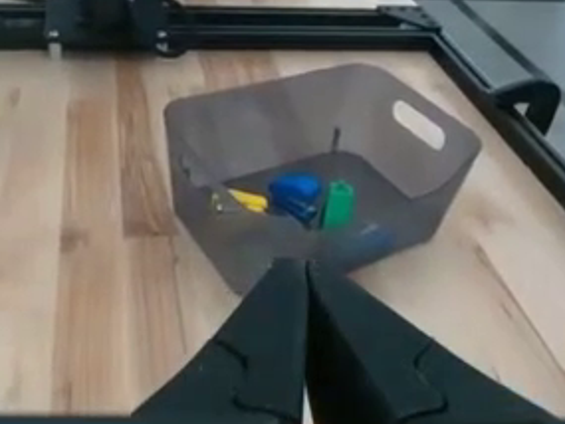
The estimated depth of the spot at pixel (336, 329) from the camera is 3.1 in.
The spot at pixel (175, 60) sits 26.0 in from the camera.
The depth of the spot at pixel (341, 100) is 21.2 in.
In this image, the depth of the spot at pixel (355, 8) is roughly 31.2 in.
